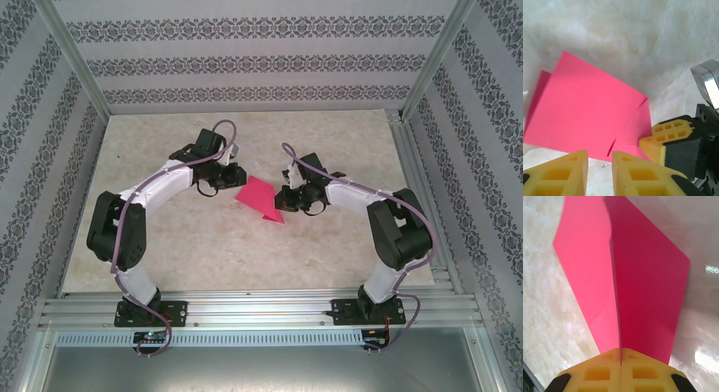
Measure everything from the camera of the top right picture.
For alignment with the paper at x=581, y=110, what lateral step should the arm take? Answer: left by 0.018 metres
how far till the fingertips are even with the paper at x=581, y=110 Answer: 0.061 metres
